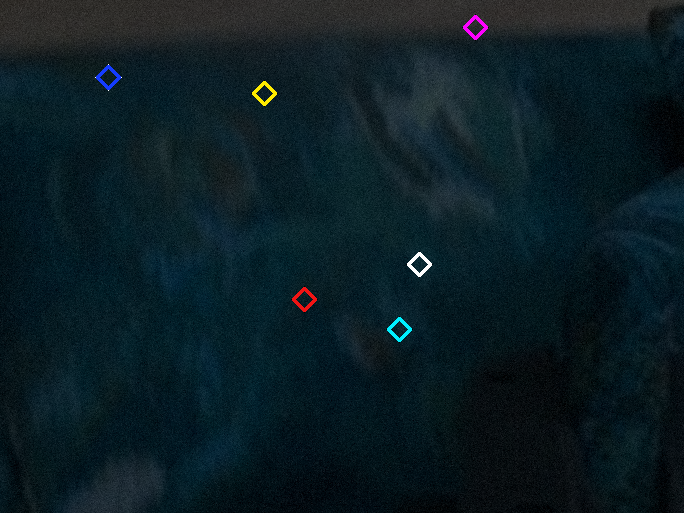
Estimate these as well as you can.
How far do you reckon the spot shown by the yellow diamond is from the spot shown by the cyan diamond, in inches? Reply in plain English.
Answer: That's roughly 1.6 in.
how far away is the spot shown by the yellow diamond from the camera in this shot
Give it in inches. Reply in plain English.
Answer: It's about 6.0 in away.
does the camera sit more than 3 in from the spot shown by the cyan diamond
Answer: yes
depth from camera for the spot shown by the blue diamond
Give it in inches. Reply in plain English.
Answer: The camera is 5.7 in from the spot shown by the blue diamond.
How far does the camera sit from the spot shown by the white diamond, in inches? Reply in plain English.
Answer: That's 5.4 in.
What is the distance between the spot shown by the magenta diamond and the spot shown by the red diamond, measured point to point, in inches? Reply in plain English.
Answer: 4.3 in or so.
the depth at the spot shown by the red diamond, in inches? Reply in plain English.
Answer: 5.0 in, roughly.
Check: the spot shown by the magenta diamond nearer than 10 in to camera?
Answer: yes
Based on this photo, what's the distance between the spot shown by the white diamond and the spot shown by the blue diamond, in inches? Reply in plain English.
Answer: Roughly 1.8 in.
